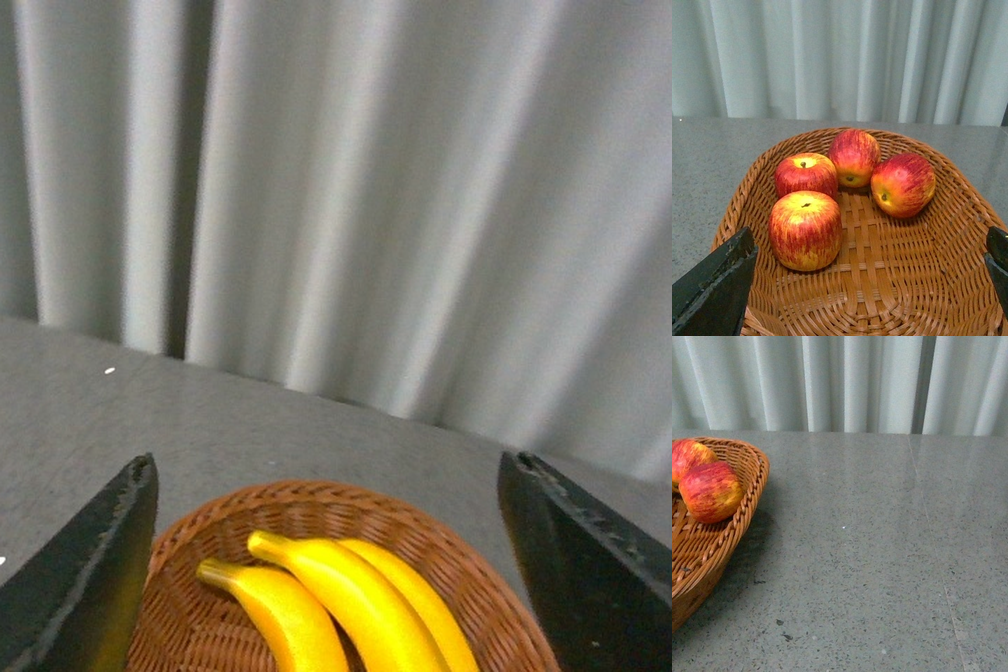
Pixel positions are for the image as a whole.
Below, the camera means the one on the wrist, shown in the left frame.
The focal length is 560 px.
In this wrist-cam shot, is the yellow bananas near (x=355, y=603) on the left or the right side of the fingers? right
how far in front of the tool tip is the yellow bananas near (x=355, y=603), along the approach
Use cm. 13.1
